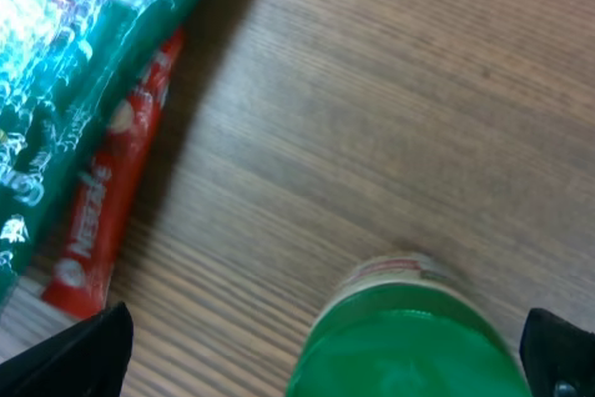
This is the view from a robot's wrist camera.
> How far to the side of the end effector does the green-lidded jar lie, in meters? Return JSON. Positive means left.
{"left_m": -0.018}
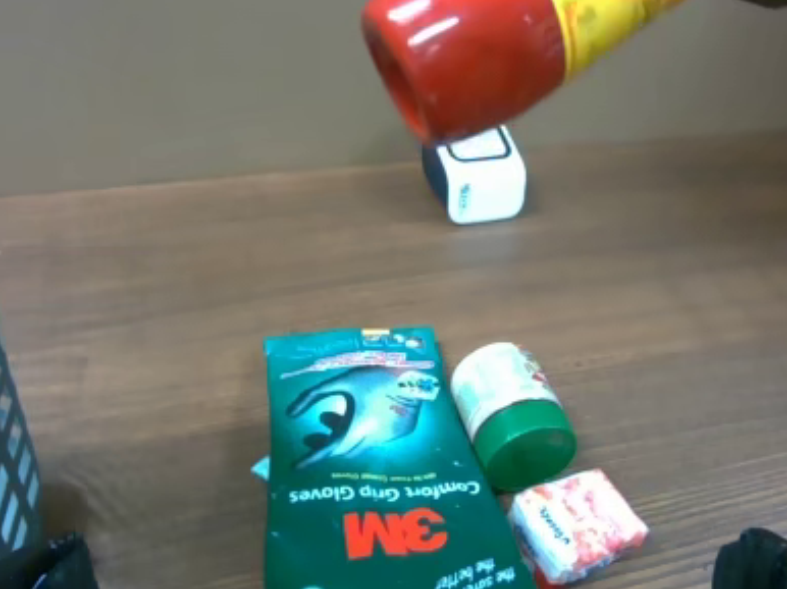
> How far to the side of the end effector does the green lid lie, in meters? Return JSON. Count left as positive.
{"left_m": -0.069}
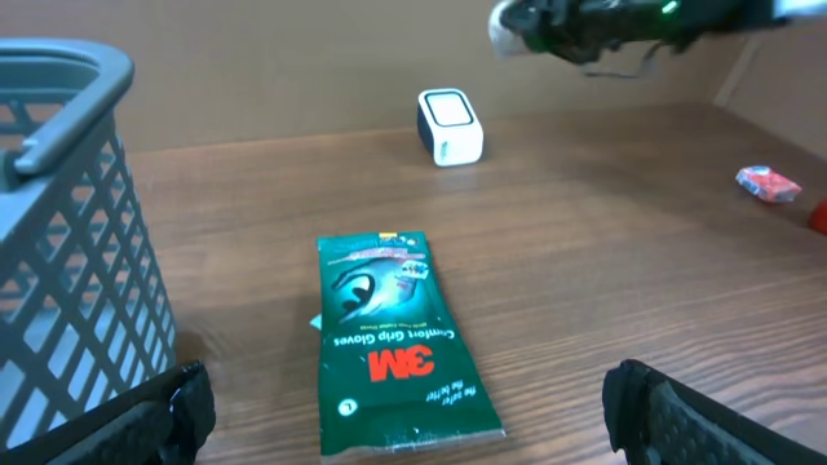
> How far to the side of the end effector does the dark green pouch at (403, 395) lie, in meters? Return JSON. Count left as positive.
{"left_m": 0.010}
